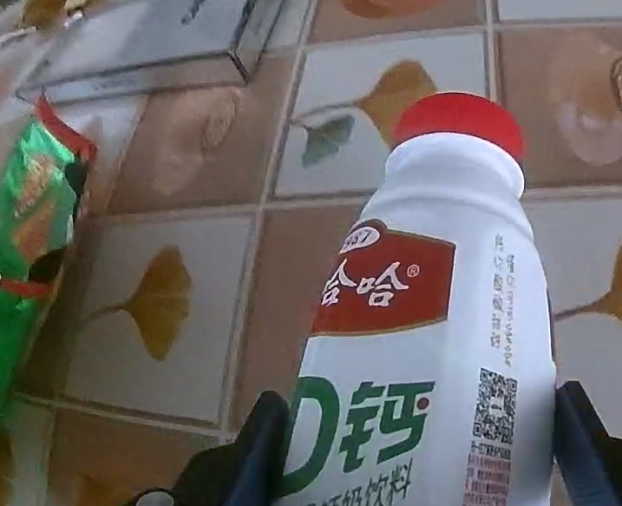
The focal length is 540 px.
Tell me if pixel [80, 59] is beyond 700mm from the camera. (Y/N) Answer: N.
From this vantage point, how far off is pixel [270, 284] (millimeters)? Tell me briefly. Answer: The scene depth at pixel [270, 284] is 214mm.
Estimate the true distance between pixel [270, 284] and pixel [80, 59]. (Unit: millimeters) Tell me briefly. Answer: Pixel [270, 284] and pixel [80, 59] sit about 218mm from each other.
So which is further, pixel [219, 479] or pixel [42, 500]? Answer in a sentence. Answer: In this photo, of pixel [219, 479] and pixel [42, 500], the more distant one is pixel [42, 500].
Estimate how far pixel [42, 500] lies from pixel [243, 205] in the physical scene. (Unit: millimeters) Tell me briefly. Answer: The distance separating pixel [243, 205] and pixel [42, 500] is roughly 171mm.
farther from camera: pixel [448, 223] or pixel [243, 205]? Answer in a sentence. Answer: Ranking pixel [448, 223] and pixel [243, 205] by depth, the farther comes out as pixel [243, 205].
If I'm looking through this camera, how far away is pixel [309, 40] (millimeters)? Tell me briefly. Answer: Judging by eye, pixel [309, 40] is 274mm from the camera.
